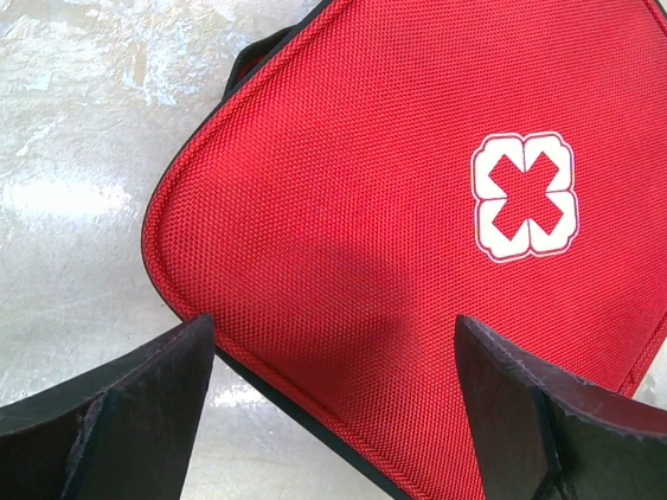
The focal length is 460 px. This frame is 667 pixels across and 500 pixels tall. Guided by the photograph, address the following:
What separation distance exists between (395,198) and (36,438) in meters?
0.132

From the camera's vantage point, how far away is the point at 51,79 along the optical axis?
0.225 meters

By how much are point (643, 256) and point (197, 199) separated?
20.0 centimetres

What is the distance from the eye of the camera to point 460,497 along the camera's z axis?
0.178 m

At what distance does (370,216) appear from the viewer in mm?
169

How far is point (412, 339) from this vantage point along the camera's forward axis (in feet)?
0.566

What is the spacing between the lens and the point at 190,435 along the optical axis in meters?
0.127

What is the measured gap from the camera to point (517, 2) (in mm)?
188

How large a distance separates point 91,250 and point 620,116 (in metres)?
0.260

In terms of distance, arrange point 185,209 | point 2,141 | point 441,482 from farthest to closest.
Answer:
point 2,141 > point 441,482 > point 185,209

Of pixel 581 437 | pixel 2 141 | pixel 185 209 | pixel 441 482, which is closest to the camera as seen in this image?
pixel 581 437

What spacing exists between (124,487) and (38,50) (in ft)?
0.712

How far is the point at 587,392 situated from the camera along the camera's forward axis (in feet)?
0.273

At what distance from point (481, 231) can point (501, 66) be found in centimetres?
6.9

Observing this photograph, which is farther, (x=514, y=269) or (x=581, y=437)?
(x=514, y=269)

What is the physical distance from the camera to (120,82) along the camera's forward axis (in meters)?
0.233

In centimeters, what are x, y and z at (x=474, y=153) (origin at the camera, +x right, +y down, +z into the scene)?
(5.7, -3.9, 18.3)

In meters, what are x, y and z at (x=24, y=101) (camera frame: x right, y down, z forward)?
(-0.145, -0.070, 0.222)

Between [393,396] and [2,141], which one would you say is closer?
[393,396]

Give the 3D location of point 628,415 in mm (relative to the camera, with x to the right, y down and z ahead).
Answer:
(46, 26, 70)

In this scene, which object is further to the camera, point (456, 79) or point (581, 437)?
point (456, 79)

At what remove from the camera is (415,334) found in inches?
6.80

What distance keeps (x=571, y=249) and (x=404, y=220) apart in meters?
0.081
